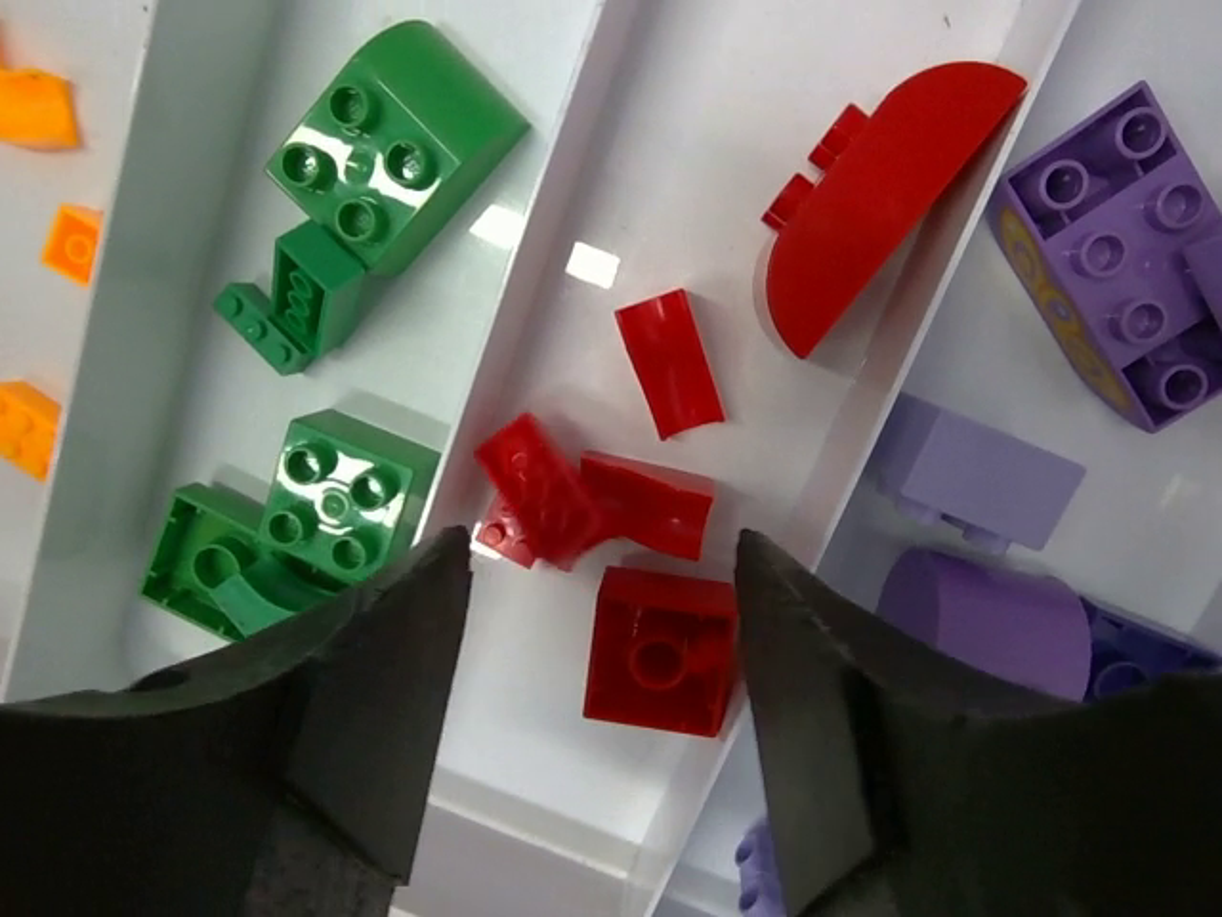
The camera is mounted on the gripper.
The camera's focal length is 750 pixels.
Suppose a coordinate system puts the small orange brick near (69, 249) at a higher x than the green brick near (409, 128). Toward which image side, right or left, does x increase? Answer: left
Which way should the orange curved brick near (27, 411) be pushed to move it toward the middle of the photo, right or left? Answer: right
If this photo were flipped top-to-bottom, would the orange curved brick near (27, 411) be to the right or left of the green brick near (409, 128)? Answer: left
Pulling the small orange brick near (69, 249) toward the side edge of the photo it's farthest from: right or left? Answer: right
